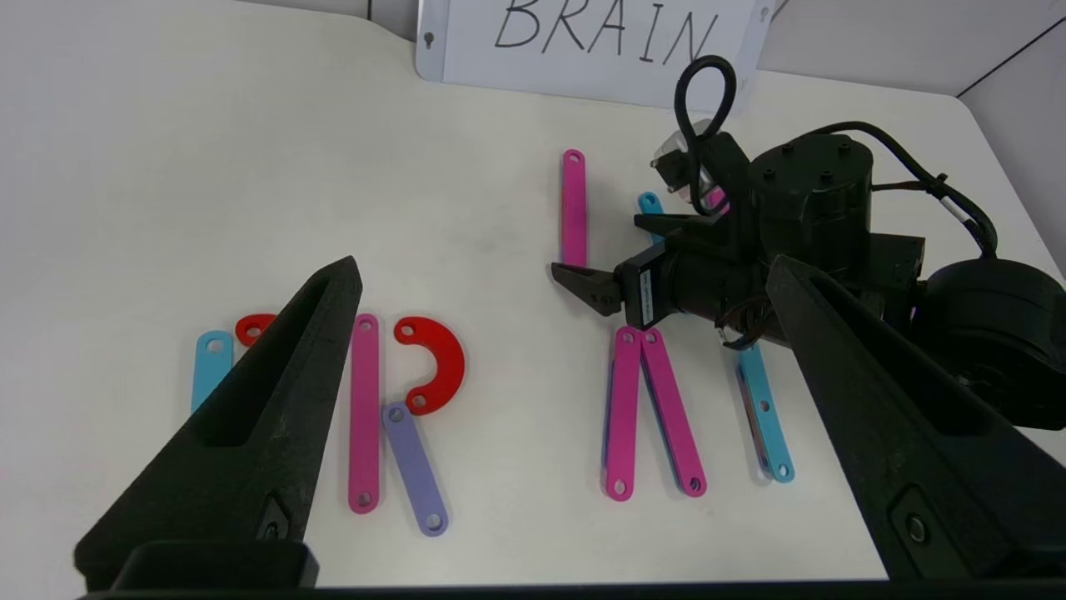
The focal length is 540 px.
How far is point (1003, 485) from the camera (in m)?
0.067
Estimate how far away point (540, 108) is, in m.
0.500
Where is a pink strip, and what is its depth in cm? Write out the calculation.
Pixel: (364, 444)
Edges: (363, 513), (366, 314)
Size in the image = √((366 - 363)² + (513 - 314)²) = 199 px
Actual size ≈ 12.8 cm
Depth = focal length × actual size / size in the image = 540 × 12.8 / 199 = 34.7 cm
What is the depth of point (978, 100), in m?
0.736
